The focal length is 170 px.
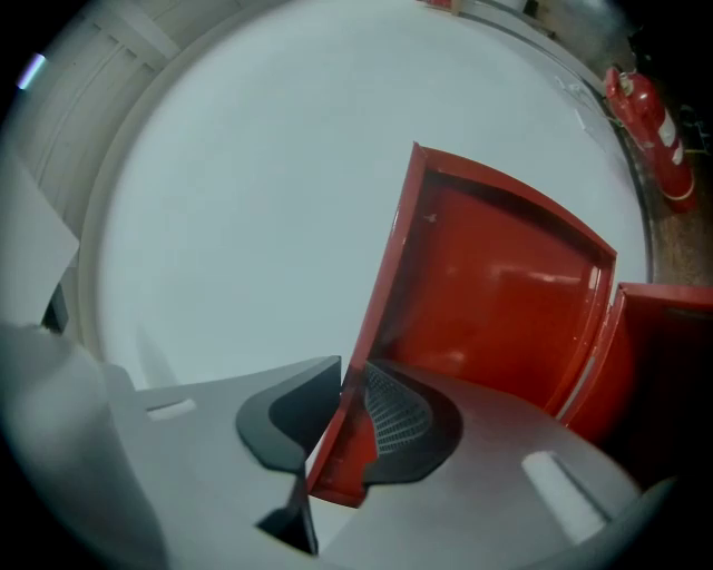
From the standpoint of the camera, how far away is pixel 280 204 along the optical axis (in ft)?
0.54

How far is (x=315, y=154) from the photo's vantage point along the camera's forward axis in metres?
0.16

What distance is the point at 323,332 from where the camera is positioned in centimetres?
16.7

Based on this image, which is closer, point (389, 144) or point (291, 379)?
point (291, 379)

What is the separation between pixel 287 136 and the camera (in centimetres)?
15.9

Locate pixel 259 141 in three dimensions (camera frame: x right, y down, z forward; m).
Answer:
(-0.130, -0.185, 0.165)

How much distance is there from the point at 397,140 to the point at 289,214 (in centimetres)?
13.7

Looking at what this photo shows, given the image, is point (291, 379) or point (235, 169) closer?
point (291, 379)

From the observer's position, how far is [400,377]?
7.8 centimetres

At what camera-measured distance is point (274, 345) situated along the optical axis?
0.575 feet

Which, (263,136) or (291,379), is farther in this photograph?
(263,136)

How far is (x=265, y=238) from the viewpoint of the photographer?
170 mm

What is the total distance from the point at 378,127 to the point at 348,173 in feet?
0.21

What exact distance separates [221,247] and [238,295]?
68 mm

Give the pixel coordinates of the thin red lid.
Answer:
(502,278)

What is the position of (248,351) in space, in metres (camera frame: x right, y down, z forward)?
(-0.136, 0.088, 0.182)

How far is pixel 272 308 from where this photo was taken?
17.3 centimetres

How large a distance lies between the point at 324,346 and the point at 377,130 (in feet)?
0.78
